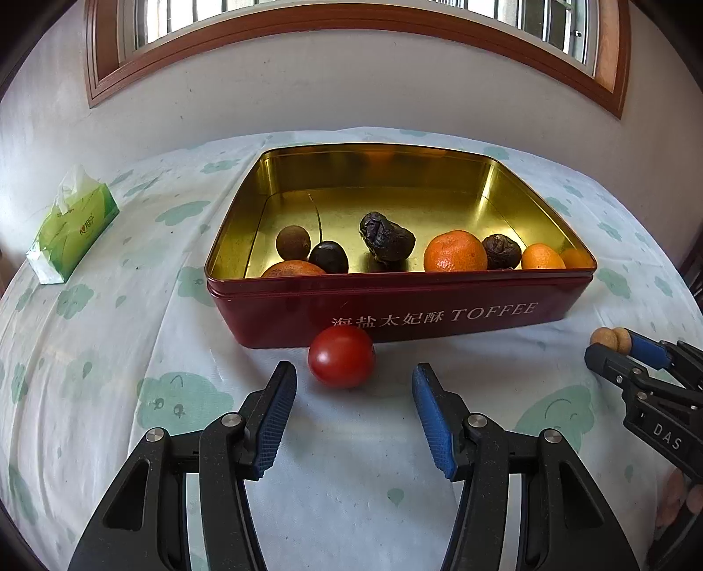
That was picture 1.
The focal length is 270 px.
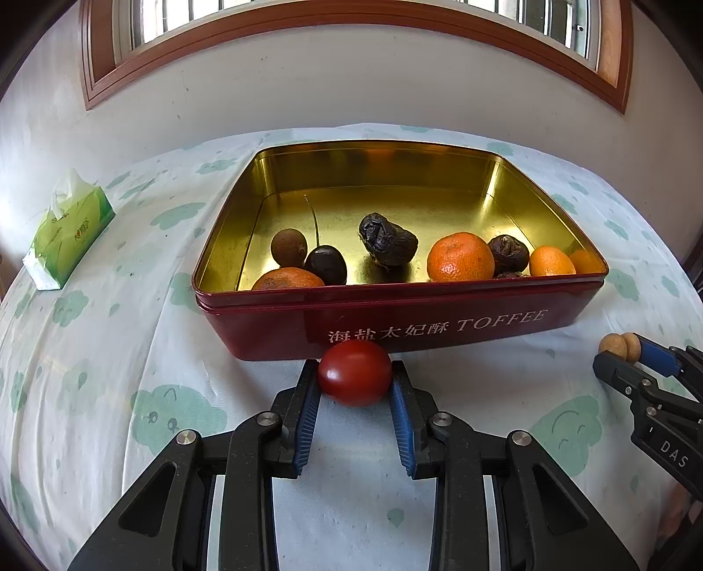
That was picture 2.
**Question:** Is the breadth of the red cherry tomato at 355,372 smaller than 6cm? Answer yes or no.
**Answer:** Yes.

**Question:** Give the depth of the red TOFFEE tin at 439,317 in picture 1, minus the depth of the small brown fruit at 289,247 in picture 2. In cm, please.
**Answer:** -2.7cm.

